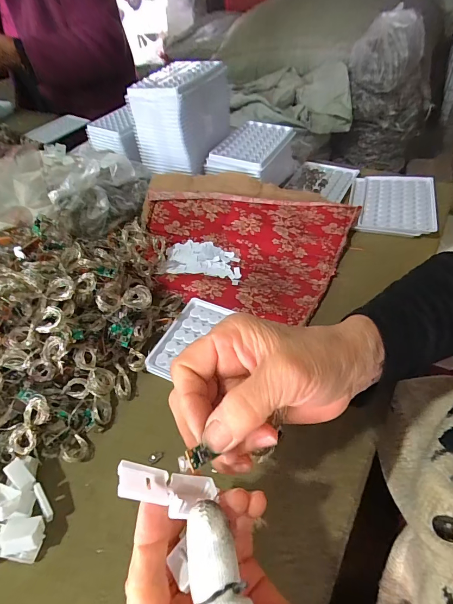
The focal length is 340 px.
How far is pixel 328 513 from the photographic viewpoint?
0.25 metres

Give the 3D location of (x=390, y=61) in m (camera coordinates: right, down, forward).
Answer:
(0.656, -0.965, 1.347)

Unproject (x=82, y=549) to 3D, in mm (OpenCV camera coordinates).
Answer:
(-108, 185, 251)

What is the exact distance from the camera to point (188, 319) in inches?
14.39

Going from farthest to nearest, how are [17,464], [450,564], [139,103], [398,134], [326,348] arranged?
1. [398,134]
2. [139,103]
3. [17,464]
4. [450,564]
5. [326,348]

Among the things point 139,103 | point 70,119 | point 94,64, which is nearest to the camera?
point 139,103

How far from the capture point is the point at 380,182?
517 mm

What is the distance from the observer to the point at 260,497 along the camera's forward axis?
7.32 inches

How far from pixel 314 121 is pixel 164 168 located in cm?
117.3

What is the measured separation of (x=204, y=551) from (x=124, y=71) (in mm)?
1181

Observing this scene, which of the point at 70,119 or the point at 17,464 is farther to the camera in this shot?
the point at 70,119

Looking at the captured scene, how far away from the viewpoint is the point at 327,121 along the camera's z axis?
142.2 centimetres

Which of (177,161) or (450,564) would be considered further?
(177,161)

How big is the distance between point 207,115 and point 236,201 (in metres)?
0.14

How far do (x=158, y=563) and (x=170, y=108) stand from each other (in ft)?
1.56

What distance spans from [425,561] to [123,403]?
0.27 metres

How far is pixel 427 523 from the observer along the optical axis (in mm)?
258

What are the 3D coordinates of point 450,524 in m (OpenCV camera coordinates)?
(0.166, 0.166, 0.250)

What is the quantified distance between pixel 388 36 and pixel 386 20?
5.8 cm

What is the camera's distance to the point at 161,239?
17.67 inches

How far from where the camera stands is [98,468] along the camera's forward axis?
289 millimetres

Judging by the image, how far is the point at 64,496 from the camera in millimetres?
276
